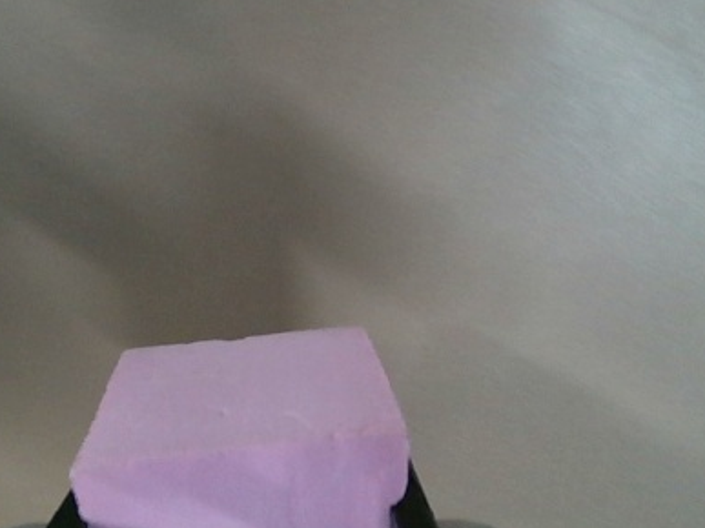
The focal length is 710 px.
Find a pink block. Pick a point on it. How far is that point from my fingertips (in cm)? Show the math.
Where the fingertips would meet: at (252, 476), depth ≈ 16.4 cm
Pink block: at (241, 470), depth ≈ 12.9 cm
Ahead = object depth - fingertip depth = 12.9 - 16.4 = -3.5 cm
Right of the fingertips ≈ 0.0 cm
Down from the fingertips ≈ -1.4 cm
Total distance = sqrt(ahead^2 + right^2 + down^2) = sqrt((-3.5)^2 + 0.0^2 + (-1.4)^2) = 3.8 cm
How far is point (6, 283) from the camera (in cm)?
27.2
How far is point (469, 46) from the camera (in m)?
0.218
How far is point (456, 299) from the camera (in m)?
0.240
